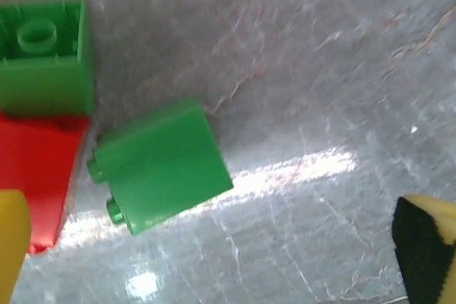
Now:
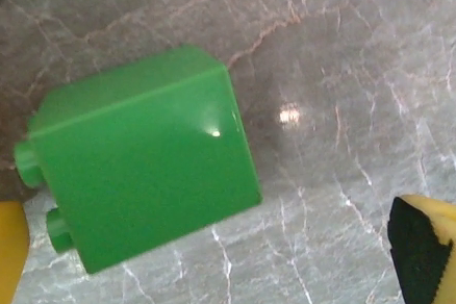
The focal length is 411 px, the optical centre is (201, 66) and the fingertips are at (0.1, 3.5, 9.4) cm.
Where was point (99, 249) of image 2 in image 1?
[137, 220]
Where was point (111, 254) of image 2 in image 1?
[144, 223]
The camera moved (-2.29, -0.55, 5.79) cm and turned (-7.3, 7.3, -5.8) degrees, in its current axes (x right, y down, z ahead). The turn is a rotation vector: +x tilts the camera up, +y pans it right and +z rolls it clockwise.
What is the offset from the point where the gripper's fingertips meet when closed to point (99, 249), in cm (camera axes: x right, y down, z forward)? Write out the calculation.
Match in image 1: (137, 220)
Lens distortion: small
With the camera's turn undone = (137, 220) rotated by (7.3, -7.3, 5.8) degrees = (73, 157)
Disparity in y = 157 - 249 = -92 px
Pixels from centre = 157 - 66 = 91 px
Depth = (focal length * move down - pixels from centre * move ahead) / disparity = (411 * (-0.55) - 91 * 5.79) / (-92) = (-226.05 - 526.89) / (-92) = -752.94 / (-92) = 8.2 cm
Right of the camera = (x - centre x) * depth / focal length = (99 - 201) * 8.2 / 411 = -2.0 cm
Down from the camera = (y - centre y) * depth / focal length = (249 - 66) * 8.2 / 411 = 3.7 cm
Offset = (right, down, depth) - fingertips = (-2.0, 3.7, 8.2) - (0.1, 3.5, 9.4) = (-2.1, 0.2, -1.2) cm
Between the fingers? maybe
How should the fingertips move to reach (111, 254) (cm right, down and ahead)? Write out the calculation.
Match in image 1: (144, 223)
Lens distortion: small
With the camera's turn undone = (144, 223) rotated by (7.3, -7.3, 5.8) degrees = (80, 160)
Disparity in y = 160 - 254 = -94 px
Pixels from centre = 160 - 66 = 94 px
Depth = (focal length * move down - pixels from centre * move ahead) / disparity = (411 * (-0.55) - 94 * 5.79) / (-94) = (-226.05 - 544.26) / (-94) = -770.31 / (-94) = 8.2 cm
Right of the camera = (x - centre x) * depth / focal length = (111 - 201) * 8.2 / 411 = -1.8 cm
Down from the camera = (y - centre y) * depth / focal length = (254 - 66) * 8.2 / 411 = 3.8 cm
Offset = (right, down, depth) - fingertips = (-1.8, 3.8, 8.2) - (0.1, 3.5, 9.4) = (-1.9, 0.3, -1.2) cm
Between the fingers? yes
